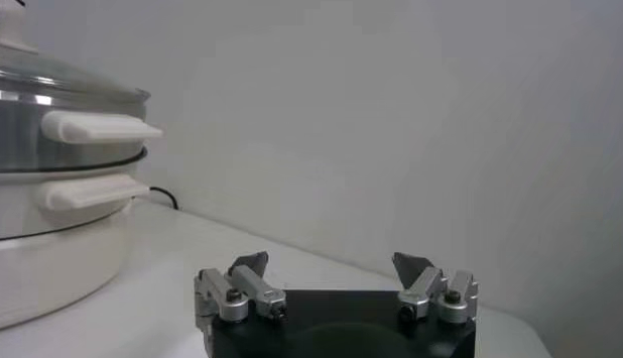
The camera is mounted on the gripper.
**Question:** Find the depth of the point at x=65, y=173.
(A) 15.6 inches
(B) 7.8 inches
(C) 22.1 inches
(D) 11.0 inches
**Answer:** (D)

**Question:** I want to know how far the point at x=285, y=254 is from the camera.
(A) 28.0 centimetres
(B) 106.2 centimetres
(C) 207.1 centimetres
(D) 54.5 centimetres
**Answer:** (D)

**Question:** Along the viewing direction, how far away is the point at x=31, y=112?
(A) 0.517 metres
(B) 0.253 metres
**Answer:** (B)

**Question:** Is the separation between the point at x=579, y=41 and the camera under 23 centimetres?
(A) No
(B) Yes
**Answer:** (A)

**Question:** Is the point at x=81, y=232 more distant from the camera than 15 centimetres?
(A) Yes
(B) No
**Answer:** (A)

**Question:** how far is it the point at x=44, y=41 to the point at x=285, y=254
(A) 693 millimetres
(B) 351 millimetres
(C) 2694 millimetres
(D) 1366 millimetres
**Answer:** (A)

